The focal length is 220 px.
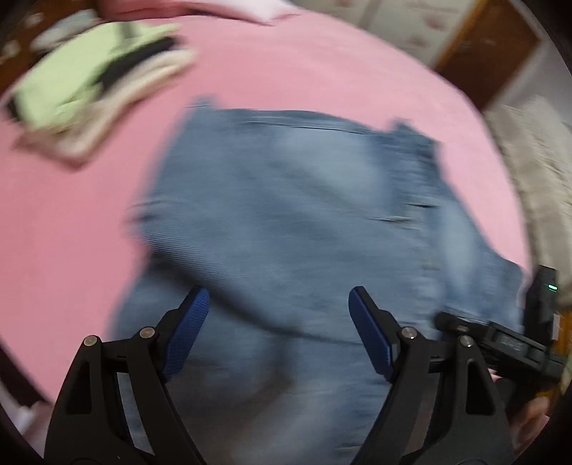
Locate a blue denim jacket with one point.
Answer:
(304, 200)

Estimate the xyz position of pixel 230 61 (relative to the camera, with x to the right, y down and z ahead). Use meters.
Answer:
(-0.109, -0.342, 0.340)

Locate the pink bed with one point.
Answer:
[72, 233]

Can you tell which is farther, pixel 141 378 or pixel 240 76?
pixel 240 76

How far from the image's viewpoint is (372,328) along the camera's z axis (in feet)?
0.276

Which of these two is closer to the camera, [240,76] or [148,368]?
[148,368]

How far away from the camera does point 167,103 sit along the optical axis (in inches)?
10.41

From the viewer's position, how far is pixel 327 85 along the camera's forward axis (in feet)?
1.201

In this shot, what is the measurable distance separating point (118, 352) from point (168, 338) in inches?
0.95

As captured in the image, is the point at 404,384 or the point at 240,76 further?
the point at 240,76

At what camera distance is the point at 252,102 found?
0.974 feet

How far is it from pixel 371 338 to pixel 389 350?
16 millimetres

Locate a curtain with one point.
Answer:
[536, 161]

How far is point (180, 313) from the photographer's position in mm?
88

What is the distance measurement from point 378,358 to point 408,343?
1.5 cm

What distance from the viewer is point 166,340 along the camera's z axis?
0.069 m

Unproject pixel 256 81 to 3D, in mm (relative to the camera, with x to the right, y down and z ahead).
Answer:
(-49, -264, 324)

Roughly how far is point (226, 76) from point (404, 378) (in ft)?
1.445

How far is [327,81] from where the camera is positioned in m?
0.373

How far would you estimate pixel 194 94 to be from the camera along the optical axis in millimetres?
281
